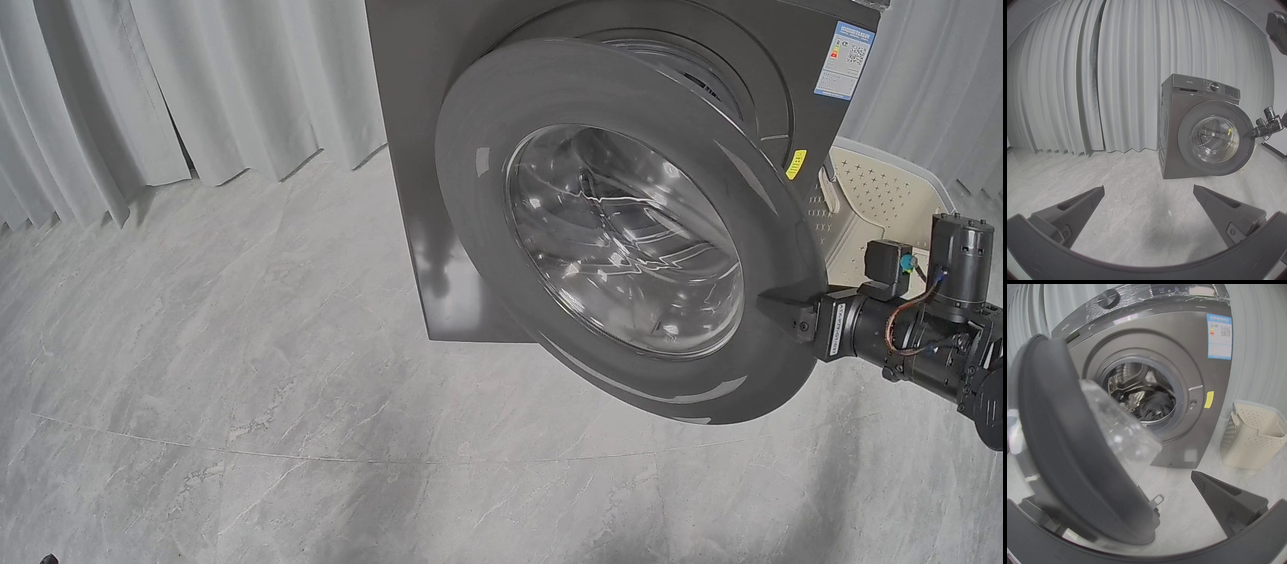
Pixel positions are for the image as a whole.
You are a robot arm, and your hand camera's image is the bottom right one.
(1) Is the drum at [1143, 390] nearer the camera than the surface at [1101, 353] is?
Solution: No.
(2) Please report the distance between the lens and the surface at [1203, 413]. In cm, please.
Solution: It's roughly 30.5 centimetres from the lens.
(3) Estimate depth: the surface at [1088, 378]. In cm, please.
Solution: Around 31.4 centimetres.
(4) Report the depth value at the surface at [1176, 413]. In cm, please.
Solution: About 33.4 centimetres.
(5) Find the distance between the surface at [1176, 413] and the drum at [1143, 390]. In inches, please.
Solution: ~14.0 inches
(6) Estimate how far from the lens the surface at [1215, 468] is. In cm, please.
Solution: I'd estimate 53.6 centimetres.
